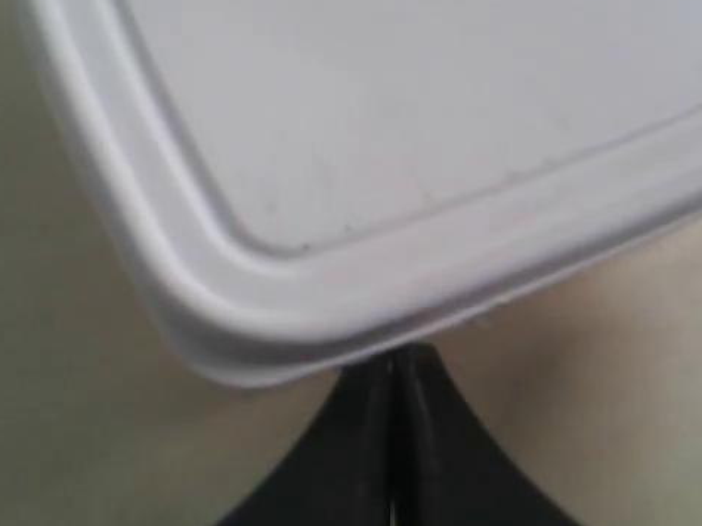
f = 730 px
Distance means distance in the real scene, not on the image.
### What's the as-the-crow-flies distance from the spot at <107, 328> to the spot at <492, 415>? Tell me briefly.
88 mm or so.

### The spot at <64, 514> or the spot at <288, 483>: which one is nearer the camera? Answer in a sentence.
The closer one is the spot at <288, 483>.

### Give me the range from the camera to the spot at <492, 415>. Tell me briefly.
About 167 mm from the camera.

